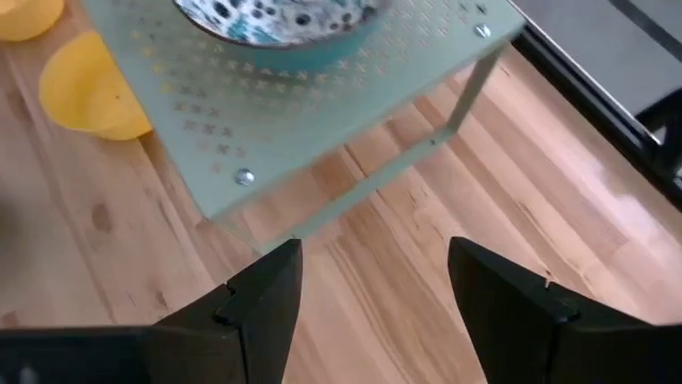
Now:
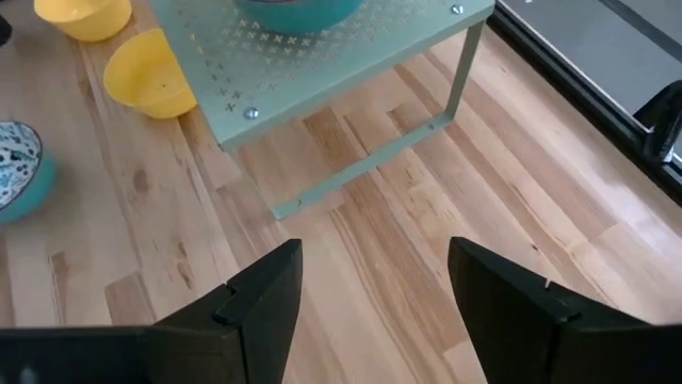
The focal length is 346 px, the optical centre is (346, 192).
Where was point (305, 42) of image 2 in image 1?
[301, 74]
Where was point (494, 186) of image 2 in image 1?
[504, 206]
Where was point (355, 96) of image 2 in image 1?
hidden
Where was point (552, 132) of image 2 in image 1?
[559, 143]
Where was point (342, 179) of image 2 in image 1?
[339, 206]
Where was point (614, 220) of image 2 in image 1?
[625, 237]
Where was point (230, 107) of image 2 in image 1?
[215, 167]
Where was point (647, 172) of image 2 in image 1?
[658, 186]
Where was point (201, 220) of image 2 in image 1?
[181, 263]
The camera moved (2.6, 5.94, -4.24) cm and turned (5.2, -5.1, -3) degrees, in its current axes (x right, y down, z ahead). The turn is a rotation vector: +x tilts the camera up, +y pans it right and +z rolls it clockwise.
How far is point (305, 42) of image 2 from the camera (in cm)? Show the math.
In image 1: (301, 74)
Lens distortion: small
Corrected for the turn = (301, 74) rotated by (-5.2, 5.1, 3) degrees = (338, 107)
Disparity in y = 107 - 42 = 65 px
Pixels from centre = 107 - 192 = -85 px
Depth = (focal length * move down - pixels from centre * move ahead) / disparity = (346 * 5.94 - (-85) * (-4.24)) / 65 = (2055.24 - 360.4) / 65 = 1694.84 / 65 = 26.1 cm
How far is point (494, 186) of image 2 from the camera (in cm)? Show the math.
In image 1: (504, 206)
Lens distortion: small
Corrected for the turn = (504, 206) rotated by (-5.2, 5.1, 3) degrees = (543, 249)
Disparity in y = 249 - 186 = 63 px
Pixels from centre = 249 - 192 = 57 px
Depth = (focal length * move down - pixels from centre * move ahead) / disparity = (346 * 5.94 - 57 * (-4.24)) / 63 = (2055.24 - (-241.68)) / 63 = 2296.92 / 63 = 36.5 cm
